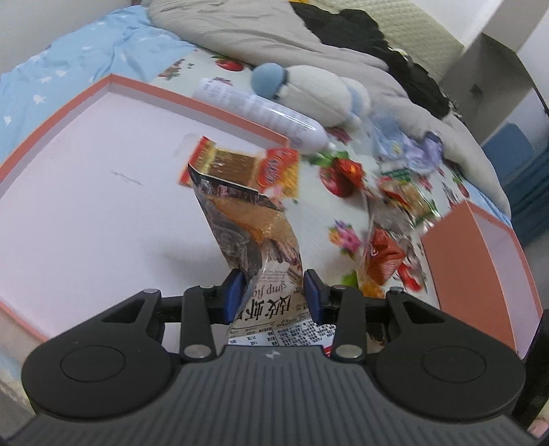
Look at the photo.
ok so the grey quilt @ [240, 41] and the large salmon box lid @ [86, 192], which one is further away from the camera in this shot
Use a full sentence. Between the large salmon box lid @ [86, 192] and the grey quilt @ [240, 41], the one that lies farther from the camera is the grey quilt.
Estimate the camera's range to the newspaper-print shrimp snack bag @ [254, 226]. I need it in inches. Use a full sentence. The newspaper-print shrimp snack bag @ [254, 226] is at a depth of 5.9 in.
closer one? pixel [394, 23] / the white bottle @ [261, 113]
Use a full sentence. Between pixel [394, 23] and the white bottle @ [261, 113], the lens is nearest to the white bottle @ [261, 113].
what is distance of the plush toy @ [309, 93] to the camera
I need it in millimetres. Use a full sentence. Measured from the camera, the plush toy @ [309, 93] is 370 mm away.
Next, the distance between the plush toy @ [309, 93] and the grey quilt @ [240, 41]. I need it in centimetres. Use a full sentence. The plush toy @ [309, 93] and the grey quilt @ [240, 41] are 27.7 cm apart.
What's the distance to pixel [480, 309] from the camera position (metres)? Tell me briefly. The camera is separated from pixel [480, 309] by 0.268 m.
